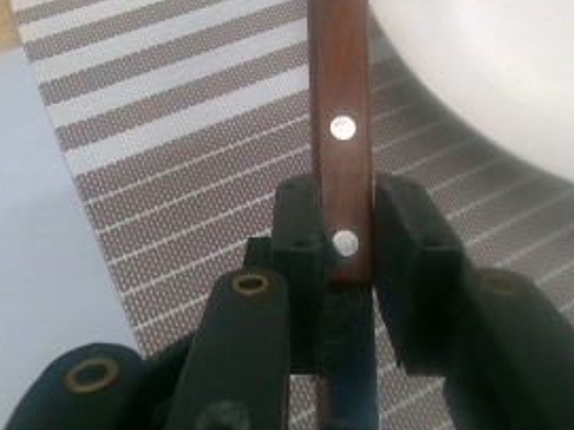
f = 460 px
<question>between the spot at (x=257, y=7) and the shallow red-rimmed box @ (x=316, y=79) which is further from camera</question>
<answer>I'd need a view that shows the shallow red-rimmed box, and this one doesn't.</answer>
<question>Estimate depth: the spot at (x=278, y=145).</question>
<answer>About 188 mm</answer>
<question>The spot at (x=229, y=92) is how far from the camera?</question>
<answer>About 195 mm</answer>
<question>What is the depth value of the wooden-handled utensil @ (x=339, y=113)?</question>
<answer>About 99 mm</answer>
